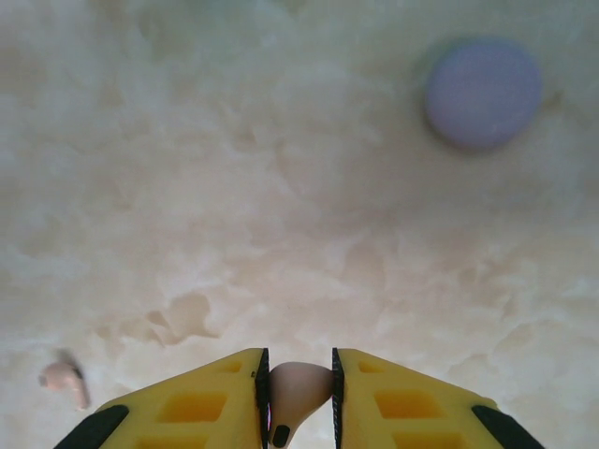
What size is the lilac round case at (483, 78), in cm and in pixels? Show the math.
True size ~ 4.9 cm
Opposite edges: (483, 39), (483, 148)
Apparent size = 148 - 39 = 109 px
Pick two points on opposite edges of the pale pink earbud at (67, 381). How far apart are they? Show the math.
True size ~ 2.9 cm
Opposite edges: (45, 368), (88, 395)
Apparent size = sqrt((88 - 45)**2 + (395 - 368)**2) = 51 px
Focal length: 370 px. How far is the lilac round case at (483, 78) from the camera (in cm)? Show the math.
Distance from the camera = focal length * true size / apparent size = 370 * 4.9 / 109 = 16.6 cm
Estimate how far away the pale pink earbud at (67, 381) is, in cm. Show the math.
Distance from the camera = focal length * true size / apparent size = 370 * 2.9 / 51 = 21.0 cm
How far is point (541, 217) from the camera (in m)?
0.170
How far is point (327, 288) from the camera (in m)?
0.191
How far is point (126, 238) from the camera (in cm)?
22.1
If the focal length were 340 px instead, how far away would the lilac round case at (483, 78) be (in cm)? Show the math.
Distance from the camera = focal length * true size / apparent size = 340 * 4.9 / 109 = 15.3 cm
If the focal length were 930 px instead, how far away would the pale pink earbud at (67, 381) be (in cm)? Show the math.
Distance from the camera = focal length * true size / apparent size = 930 * 2.9 / 51 = 52.9 cm
